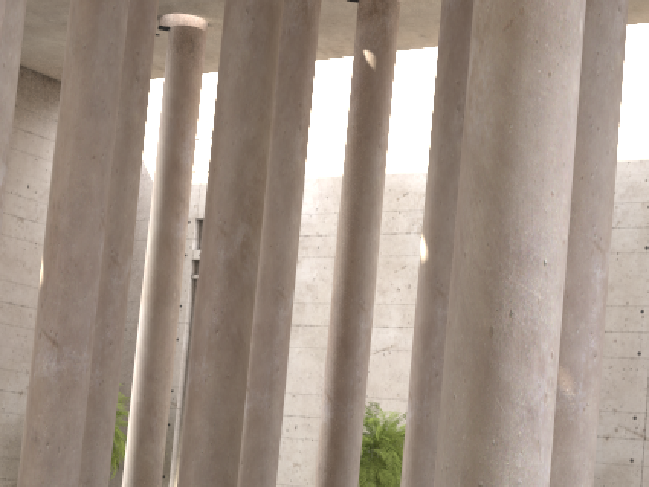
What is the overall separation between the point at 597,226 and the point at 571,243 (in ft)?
1.26

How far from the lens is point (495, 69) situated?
9.70 metres

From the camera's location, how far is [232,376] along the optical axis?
17701mm

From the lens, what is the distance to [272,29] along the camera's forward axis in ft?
60.9

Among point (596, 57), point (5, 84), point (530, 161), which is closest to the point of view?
point (530, 161)

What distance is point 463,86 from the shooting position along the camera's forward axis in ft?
73.6

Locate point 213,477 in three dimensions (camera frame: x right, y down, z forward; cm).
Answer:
(-145, 304, 1743)

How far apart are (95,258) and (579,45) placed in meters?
9.60

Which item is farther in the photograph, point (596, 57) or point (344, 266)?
point (344, 266)

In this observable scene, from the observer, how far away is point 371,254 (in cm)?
2498

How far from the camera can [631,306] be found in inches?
1074

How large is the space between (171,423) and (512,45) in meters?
24.4

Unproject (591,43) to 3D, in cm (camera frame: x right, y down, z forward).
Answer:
(329, -245, 1719)

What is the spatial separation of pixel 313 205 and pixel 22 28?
53.4ft

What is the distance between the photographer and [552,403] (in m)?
9.42

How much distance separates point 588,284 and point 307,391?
15.0m

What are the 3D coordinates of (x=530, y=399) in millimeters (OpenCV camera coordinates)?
(1403, 1065, 9264)

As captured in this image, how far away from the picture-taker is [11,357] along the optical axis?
3232 cm

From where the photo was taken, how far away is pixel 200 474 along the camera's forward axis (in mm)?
17420

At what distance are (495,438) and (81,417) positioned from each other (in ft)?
31.5

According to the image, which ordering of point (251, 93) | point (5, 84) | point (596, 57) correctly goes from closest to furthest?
1. point (5, 84)
2. point (596, 57)
3. point (251, 93)

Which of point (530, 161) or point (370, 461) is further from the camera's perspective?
point (370, 461)

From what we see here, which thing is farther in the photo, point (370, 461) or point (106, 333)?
point (370, 461)
